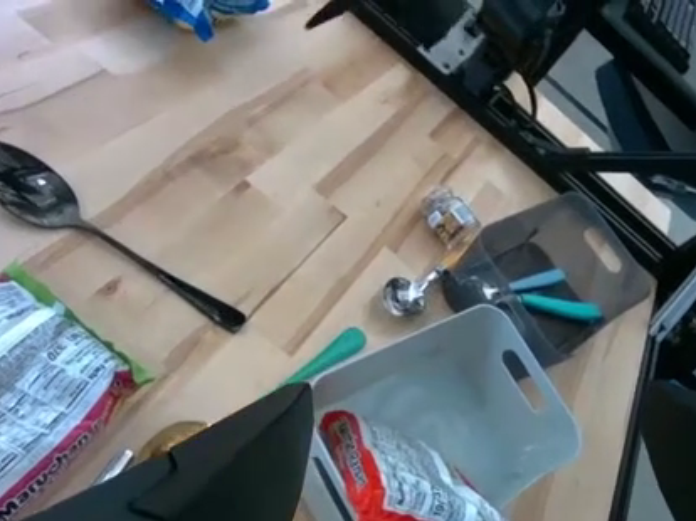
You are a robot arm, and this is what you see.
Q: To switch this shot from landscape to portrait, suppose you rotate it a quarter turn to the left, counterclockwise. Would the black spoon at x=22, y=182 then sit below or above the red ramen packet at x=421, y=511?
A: below
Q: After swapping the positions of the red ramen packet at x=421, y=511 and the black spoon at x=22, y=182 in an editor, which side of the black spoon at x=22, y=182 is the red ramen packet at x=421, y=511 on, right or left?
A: left
